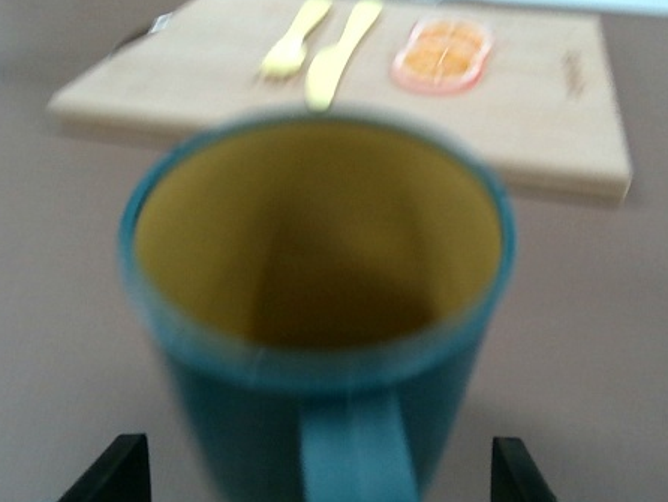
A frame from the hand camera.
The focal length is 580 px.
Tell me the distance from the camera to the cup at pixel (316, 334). 20.1cm
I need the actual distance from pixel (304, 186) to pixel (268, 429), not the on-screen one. 7.5cm
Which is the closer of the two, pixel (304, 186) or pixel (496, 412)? pixel (304, 186)
